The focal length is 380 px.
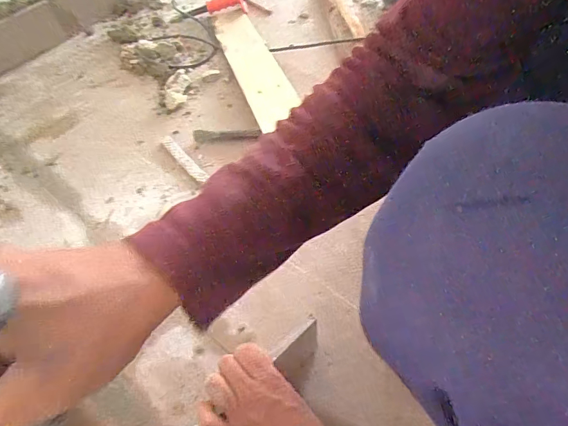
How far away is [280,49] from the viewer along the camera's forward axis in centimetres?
81.7

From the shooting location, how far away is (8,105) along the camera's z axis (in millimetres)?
755

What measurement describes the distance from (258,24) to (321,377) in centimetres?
76.8

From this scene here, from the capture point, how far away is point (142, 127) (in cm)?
70.9

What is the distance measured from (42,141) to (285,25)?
572 millimetres

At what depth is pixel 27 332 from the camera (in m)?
0.156

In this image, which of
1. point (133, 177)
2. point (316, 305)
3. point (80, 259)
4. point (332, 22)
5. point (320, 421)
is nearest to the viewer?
point (80, 259)

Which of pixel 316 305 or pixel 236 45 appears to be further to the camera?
pixel 236 45

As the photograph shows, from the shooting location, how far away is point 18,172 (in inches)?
26.23

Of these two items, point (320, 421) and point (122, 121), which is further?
point (122, 121)

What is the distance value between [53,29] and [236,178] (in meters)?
0.841

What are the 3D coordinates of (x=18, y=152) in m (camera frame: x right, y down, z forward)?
(-0.486, -0.110, 0.693)

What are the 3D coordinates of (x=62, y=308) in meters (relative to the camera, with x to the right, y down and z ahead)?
(-0.095, 0.041, 0.163)

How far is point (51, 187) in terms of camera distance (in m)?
0.644

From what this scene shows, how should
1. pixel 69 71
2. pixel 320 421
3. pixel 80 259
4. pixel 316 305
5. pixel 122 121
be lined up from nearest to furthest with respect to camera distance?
1. pixel 80 259
2. pixel 320 421
3. pixel 316 305
4. pixel 122 121
5. pixel 69 71

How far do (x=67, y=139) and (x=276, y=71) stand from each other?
0.419 m

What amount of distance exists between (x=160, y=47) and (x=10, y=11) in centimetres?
29.6

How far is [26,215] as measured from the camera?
2.023 ft

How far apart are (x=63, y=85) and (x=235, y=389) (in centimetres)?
72.6

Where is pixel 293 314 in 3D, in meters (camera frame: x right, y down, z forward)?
(0.011, 0.133, 0.501)

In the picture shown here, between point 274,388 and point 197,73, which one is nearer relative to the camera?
point 274,388

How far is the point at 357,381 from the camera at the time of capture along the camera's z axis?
18.10 inches

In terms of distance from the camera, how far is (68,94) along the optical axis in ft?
2.524
